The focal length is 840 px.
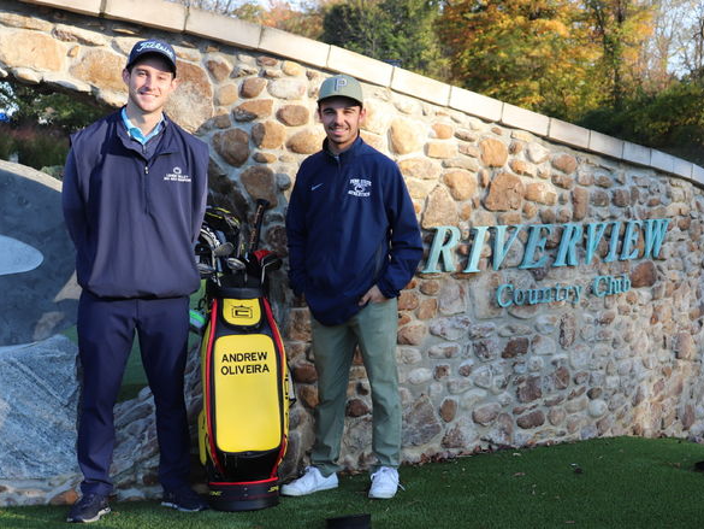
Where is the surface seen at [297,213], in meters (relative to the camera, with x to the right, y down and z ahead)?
(-0.28, -0.26, 4.28)

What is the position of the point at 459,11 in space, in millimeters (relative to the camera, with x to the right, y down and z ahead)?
(3242, -7645, 25246)

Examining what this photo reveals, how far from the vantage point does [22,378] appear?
549 centimetres

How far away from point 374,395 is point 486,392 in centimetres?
131

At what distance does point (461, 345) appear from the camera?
5.21 meters

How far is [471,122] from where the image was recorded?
5141mm

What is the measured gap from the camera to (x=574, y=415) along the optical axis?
230 inches

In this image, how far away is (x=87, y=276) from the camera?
12.2 ft

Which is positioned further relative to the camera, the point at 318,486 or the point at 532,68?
the point at 532,68

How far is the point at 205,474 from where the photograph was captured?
450cm

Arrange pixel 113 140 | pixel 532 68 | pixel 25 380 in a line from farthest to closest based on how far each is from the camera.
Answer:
pixel 532 68
pixel 25 380
pixel 113 140

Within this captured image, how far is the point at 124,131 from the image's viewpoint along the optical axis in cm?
374

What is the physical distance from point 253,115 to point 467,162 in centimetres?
136

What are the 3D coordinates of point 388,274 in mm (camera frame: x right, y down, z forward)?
(177, 47, 4099)

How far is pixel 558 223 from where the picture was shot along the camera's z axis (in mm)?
5580

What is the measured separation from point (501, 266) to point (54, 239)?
3603 mm

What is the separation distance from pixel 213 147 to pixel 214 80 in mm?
371

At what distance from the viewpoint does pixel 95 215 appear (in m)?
3.74

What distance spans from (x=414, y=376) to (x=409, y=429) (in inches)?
12.6

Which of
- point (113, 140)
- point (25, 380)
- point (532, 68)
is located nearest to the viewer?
point (113, 140)

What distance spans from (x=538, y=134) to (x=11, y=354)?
387cm

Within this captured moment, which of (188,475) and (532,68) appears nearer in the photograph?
(188,475)

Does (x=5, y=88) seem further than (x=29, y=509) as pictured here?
Yes
